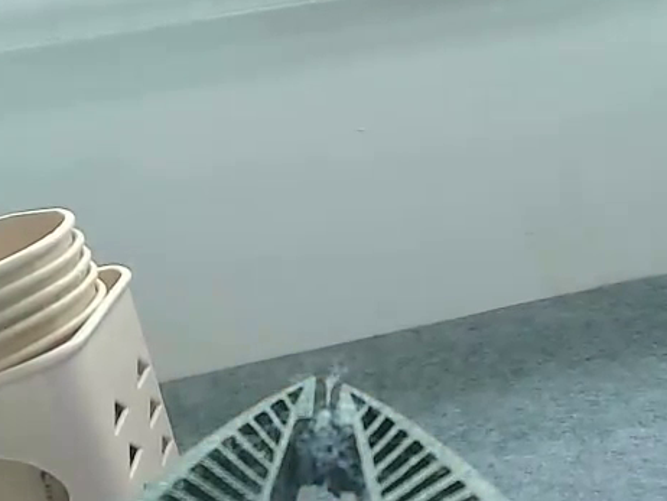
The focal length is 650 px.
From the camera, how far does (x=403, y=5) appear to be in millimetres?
417

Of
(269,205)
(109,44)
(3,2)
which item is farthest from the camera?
(269,205)

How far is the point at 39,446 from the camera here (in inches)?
7.18

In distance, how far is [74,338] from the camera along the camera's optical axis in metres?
0.184

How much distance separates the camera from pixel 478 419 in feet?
1.231

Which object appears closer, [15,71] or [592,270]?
[15,71]

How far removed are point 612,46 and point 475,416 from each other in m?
0.268

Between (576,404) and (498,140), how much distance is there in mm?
190

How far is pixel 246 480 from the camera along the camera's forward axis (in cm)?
10.2

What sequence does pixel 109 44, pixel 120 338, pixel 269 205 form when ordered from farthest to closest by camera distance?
pixel 269 205
pixel 109 44
pixel 120 338

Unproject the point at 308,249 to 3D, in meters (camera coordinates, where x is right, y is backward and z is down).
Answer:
(-0.018, -0.470, -0.001)

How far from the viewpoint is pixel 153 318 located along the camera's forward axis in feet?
1.557

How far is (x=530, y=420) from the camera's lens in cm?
36.4

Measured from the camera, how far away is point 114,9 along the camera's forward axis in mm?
387

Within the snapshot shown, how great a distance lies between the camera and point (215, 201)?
17.76 inches

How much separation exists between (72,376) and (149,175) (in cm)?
27.6

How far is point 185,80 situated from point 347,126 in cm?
10.7

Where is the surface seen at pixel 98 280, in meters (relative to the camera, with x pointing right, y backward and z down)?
(-0.077, -0.218, 0.010)

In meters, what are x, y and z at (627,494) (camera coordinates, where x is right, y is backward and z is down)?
(0.139, -0.299, 0.116)

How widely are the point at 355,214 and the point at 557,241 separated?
159 millimetres

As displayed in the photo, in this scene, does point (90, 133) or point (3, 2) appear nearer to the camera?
point (3, 2)

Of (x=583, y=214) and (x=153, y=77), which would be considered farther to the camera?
(x=583, y=214)

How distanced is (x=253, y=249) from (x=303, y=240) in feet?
0.119
